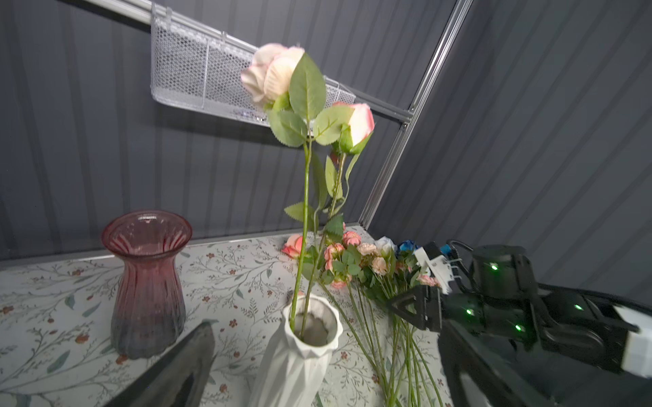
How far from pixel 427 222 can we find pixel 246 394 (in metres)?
0.72

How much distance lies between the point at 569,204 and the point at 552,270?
161mm

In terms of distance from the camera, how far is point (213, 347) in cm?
9.6

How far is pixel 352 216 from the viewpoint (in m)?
1.02

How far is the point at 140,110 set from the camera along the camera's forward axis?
0.44 metres

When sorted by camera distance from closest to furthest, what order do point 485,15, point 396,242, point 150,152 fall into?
point 150,152, point 485,15, point 396,242

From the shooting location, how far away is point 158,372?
6.8 centimetres

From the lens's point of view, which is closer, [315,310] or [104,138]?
[315,310]

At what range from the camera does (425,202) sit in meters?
0.84

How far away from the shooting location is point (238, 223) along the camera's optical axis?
70.3cm

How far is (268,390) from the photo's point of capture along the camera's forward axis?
0.27 meters

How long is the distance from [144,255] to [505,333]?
50.3 centimetres

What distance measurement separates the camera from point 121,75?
402mm

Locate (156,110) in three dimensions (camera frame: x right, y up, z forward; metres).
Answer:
(-0.339, 0.175, 0.454)

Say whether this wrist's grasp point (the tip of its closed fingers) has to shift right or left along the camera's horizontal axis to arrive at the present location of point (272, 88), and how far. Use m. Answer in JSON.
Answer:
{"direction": "left", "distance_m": 0.061}

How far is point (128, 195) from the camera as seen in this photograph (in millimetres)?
504

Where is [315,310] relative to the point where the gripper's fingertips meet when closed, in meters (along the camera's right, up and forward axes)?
(-0.013, -0.075, 0.195)

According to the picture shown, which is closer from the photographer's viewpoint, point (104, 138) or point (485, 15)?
point (104, 138)

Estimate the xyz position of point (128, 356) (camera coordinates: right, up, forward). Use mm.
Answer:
(-323, -233, 370)

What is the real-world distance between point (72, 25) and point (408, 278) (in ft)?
2.71

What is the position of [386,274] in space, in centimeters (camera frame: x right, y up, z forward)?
(17.6, -19.3, 66.7)

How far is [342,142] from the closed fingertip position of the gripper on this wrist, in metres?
0.21

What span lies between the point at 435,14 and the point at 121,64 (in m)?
0.82

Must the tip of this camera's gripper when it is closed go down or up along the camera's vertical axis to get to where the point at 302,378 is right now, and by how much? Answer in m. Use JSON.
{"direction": "down", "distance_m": 0.127}

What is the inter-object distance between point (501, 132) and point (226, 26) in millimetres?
737

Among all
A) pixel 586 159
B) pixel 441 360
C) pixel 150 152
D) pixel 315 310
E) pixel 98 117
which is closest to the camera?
pixel 441 360

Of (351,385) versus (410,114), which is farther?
(410,114)
